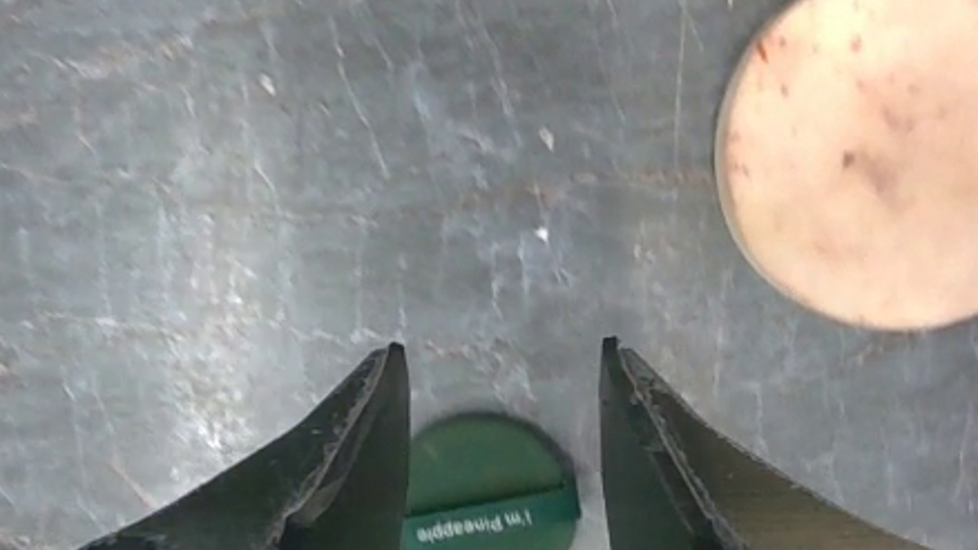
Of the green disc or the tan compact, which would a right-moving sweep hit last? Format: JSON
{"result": "the tan compact"}
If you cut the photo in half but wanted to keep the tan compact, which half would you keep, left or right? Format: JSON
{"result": "right"}
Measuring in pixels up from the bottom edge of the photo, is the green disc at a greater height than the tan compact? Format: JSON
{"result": "no"}
